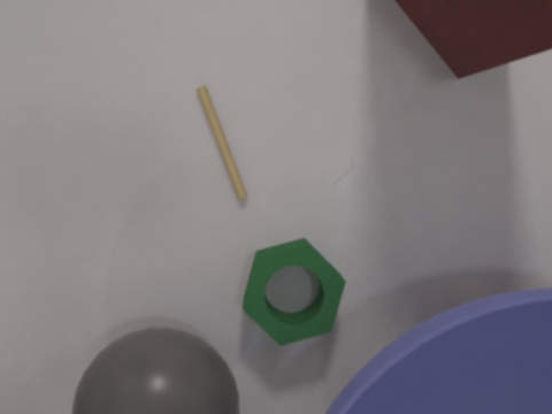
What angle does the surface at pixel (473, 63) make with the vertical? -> ~0 deg
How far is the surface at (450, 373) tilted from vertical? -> ~57 deg
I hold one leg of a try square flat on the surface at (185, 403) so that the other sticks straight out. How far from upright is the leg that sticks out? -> ~37 deg
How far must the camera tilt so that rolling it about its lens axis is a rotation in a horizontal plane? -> ~6 deg
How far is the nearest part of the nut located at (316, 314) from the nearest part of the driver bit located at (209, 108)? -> ~0.024 meters
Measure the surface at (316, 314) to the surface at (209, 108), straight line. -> ~0.098 meters
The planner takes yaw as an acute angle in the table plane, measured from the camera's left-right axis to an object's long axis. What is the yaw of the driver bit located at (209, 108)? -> ~69 deg
